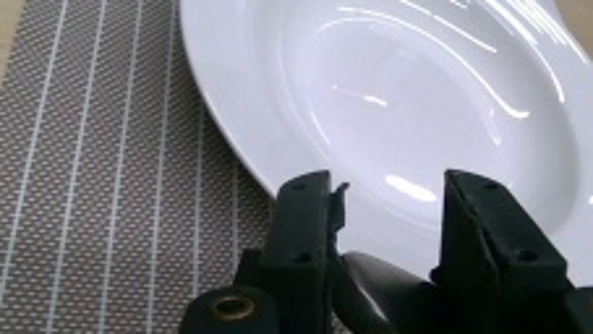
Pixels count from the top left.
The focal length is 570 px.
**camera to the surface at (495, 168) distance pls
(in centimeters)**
24.9 cm

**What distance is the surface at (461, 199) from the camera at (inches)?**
3.7 in

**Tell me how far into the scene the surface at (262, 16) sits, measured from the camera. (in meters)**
0.217 m

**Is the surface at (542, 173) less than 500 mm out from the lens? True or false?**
true

